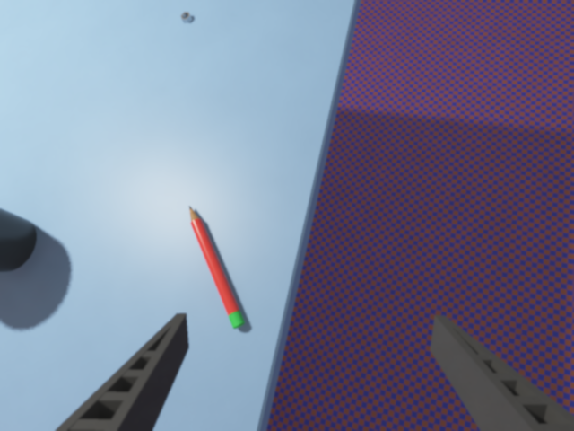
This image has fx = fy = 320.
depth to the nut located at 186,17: 34 cm.
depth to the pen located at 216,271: 25 cm.
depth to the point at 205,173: 28 cm.
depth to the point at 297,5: 31 cm.
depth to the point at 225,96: 30 cm.
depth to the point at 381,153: 101 cm.
